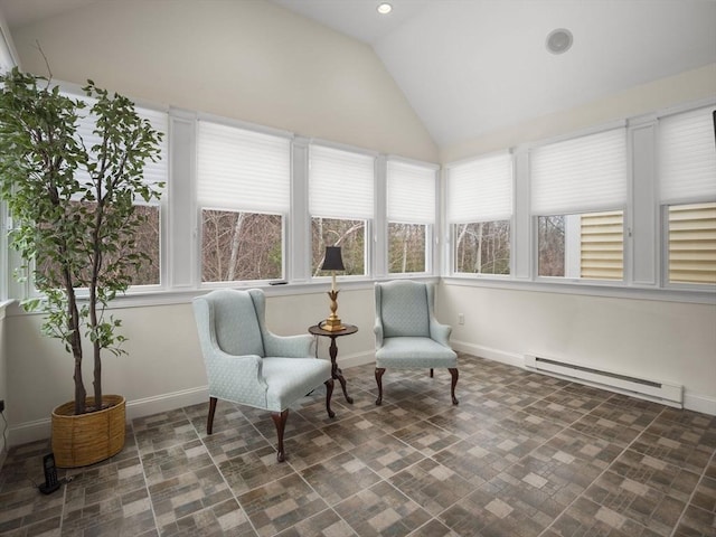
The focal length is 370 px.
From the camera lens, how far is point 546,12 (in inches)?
128

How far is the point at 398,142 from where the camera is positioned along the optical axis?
15.3 ft

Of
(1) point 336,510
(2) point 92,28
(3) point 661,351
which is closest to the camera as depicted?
(1) point 336,510

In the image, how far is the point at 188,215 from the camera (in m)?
3.15

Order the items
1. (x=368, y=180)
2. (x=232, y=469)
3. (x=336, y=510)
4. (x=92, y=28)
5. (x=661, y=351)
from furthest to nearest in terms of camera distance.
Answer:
(x=368, y=180) > (x=661, y=351) > (x=92, y=28) > (x=232, y=469) > (x=336, y=510)

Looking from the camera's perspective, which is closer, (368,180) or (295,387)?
(295,387)

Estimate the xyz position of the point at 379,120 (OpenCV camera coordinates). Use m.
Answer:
(0.27, -1.81, 4.46)

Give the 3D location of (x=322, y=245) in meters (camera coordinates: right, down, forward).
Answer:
(-0.40, -0.26, 4.13)

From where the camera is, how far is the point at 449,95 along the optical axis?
4.39 metres

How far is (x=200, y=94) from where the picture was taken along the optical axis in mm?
3182

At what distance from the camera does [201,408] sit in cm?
311

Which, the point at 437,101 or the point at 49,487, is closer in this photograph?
the point at 49,487

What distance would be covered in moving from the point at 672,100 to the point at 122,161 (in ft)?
14.4

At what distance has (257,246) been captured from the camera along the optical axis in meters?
3.69

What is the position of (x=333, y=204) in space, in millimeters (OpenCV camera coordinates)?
(-270, -722, 4109)

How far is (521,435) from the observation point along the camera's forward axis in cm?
264

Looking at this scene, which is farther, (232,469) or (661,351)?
(661,351)

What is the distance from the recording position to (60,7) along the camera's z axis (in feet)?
8.29

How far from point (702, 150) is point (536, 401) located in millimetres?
2496

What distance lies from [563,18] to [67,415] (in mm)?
4930

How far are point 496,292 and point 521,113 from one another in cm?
207

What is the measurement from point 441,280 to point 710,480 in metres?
3.29

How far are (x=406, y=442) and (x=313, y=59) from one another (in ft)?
12.2
